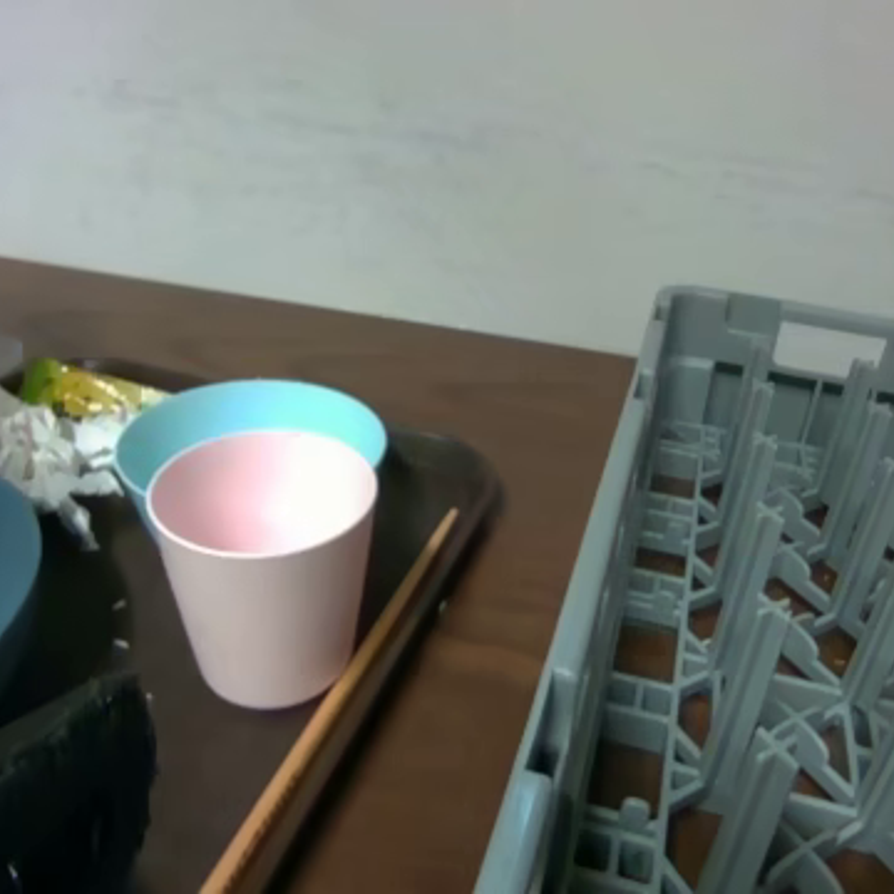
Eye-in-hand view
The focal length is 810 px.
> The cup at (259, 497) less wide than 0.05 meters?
no
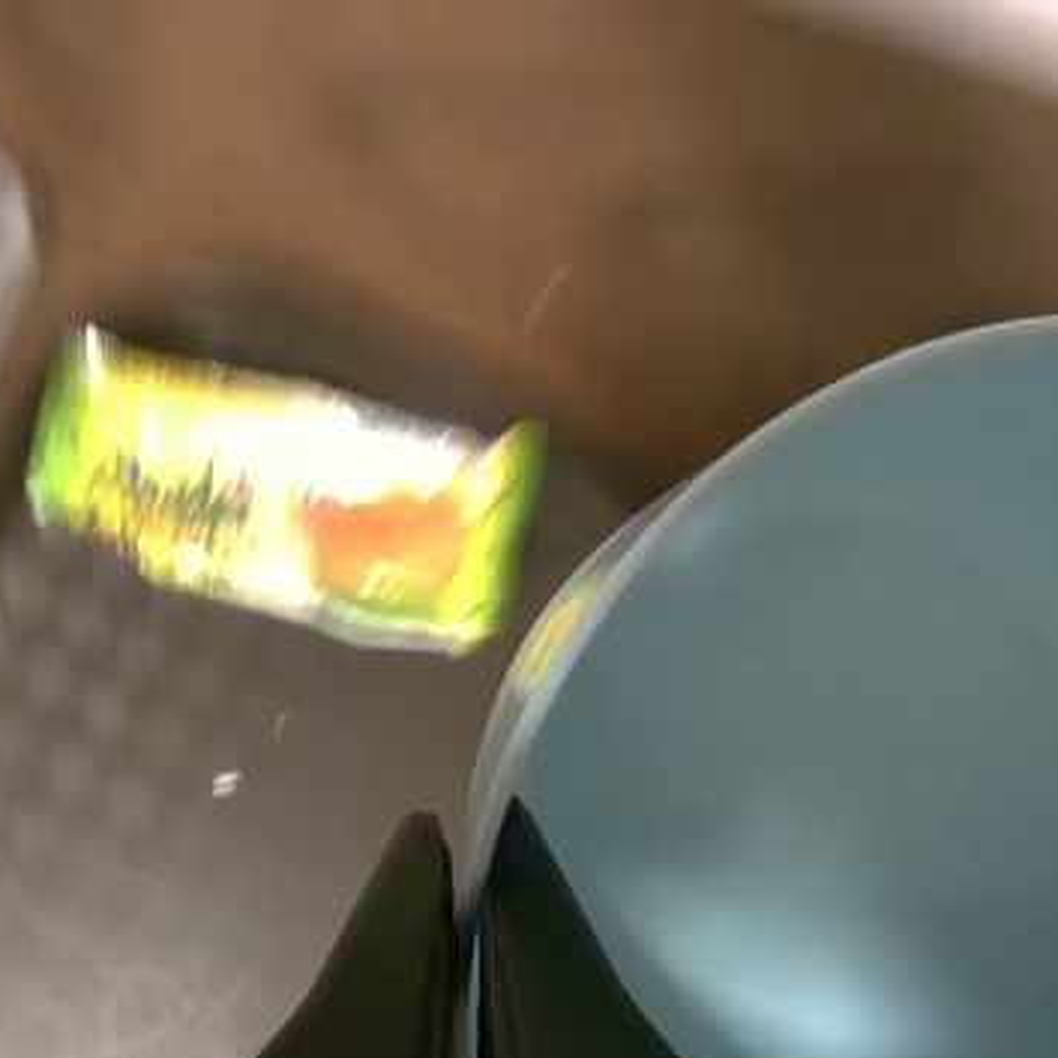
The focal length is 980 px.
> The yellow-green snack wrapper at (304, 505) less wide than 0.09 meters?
yes
